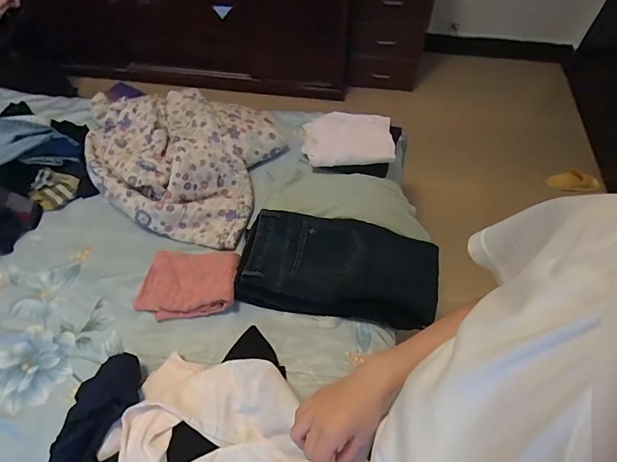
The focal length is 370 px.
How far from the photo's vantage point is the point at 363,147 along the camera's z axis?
114.2 centimetres

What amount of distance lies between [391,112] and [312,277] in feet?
5.83

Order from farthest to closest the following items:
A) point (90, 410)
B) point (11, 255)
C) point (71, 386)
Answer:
1. point (11, 255)
2. point (71, 386)
3. point (90, 410)

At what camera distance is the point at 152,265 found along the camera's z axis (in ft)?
3.25

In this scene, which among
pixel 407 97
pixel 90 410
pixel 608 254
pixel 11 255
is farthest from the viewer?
pixel 407 97

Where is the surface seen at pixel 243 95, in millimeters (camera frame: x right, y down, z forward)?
(-380, -790, 2173)

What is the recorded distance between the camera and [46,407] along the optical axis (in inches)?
33.36

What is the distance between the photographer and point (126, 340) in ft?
3.09

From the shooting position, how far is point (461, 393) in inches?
10.55

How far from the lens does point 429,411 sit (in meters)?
0.29

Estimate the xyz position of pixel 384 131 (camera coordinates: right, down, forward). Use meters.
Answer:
(0.233, -0.307, 1.147)

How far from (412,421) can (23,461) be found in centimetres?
90.6

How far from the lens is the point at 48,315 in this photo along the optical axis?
960 mm

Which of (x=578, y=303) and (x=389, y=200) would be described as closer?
(x=578, y=303)

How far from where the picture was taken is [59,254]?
3.572 ft

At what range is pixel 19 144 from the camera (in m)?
1.16

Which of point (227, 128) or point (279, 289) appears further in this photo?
point (227, 128)

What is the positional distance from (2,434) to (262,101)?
1.91 metres

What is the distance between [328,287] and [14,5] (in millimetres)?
1855

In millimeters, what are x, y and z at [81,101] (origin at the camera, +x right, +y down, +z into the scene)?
(-830, -474, 1365)

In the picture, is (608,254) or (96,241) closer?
(608,254)

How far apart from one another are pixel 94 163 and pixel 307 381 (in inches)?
35.03

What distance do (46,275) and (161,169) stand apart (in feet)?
1.39
